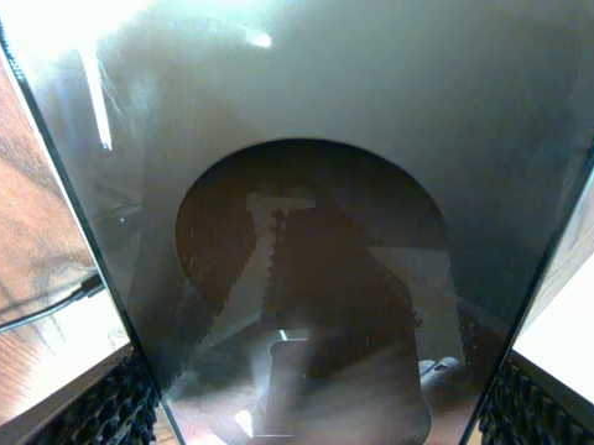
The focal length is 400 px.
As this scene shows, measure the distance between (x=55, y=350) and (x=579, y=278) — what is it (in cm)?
66.1

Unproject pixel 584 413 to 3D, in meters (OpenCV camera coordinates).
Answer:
(0.045, 0.030, 0.059)

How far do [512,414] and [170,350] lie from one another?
72 mm

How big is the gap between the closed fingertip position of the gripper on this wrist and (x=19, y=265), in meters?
0.232

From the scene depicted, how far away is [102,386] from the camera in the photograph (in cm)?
7.5

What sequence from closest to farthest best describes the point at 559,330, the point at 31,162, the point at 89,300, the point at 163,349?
the point at 163,349, the point at 31,162, the point at 89,300, the point at 559,330

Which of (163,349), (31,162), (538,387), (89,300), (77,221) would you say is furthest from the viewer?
(89,300)

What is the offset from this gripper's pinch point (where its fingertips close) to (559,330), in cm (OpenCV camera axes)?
(44.0, 15.0, 55.0)

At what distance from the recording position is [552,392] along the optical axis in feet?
0.213

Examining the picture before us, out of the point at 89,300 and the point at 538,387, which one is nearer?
the point at 538,387

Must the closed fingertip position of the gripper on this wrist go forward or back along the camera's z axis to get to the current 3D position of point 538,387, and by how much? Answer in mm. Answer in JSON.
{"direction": "back", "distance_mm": 27}

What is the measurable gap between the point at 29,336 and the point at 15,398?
0.327 ft

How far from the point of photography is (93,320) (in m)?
0.311

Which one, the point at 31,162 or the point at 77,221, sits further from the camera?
the point at 77,221

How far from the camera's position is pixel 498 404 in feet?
0.265

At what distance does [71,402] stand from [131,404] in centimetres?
1.6

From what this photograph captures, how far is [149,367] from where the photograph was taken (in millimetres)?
90

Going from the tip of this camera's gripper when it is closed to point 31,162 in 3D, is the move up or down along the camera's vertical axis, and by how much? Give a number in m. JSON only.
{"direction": "up", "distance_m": 0.063}

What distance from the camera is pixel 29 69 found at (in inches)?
6.63

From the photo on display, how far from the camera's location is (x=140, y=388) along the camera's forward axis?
0.086m

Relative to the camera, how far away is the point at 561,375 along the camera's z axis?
0.674 m

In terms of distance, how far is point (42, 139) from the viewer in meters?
0.195

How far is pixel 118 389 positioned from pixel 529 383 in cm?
7.6

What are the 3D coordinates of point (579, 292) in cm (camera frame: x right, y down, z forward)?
(43.2, 10.7, 57.7)

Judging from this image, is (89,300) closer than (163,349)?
No

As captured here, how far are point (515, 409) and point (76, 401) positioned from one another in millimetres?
79

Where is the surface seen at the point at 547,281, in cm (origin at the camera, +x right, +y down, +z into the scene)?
(36.7, 8.6, 55.9)
